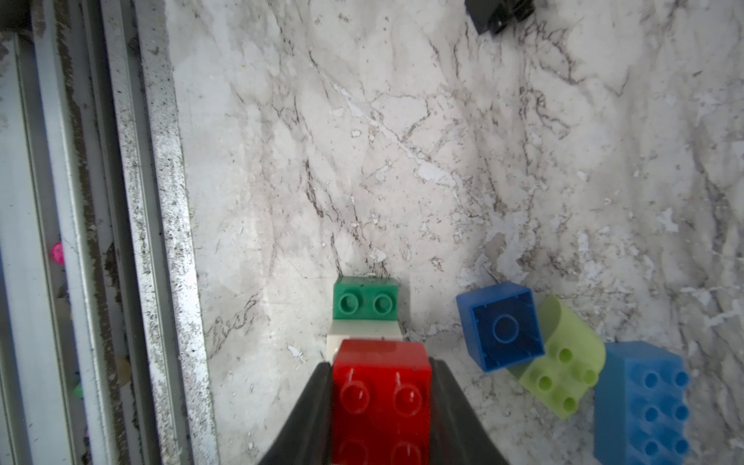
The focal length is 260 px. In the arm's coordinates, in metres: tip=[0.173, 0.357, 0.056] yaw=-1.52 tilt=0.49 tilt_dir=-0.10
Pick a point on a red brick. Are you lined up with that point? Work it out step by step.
Red brick: at (381, 407)
Spot straight below the gripper: (375, 379)
Error right in the image: about 0.000 m
Error up in the image: about 0.001 m
Image right, in the arm's axes = (cos(yaw), sin(yaw)) = (cos(-1.52), sin(-1.52)) = (0.051, -0.999)
Image up, in the arm's axes = (-sin(yaw), cos(yaw)) = (0.999, 0.051)
Move = error right * image right + error up * image up = 0.000 * (0.051, -0.999) + 0.001 * (0.999, 0.051) = (0.001, 0.000) m
Goal = tip + move = (0.173, 0.357) + (0.001, 0.000) = (0.174, 0.357) m
Length of the move = sqrt(0.001^2 + 0.000^2) = 0.001 m
Lined up (within 0.02 m)? 0.001 < 0.02, so yes
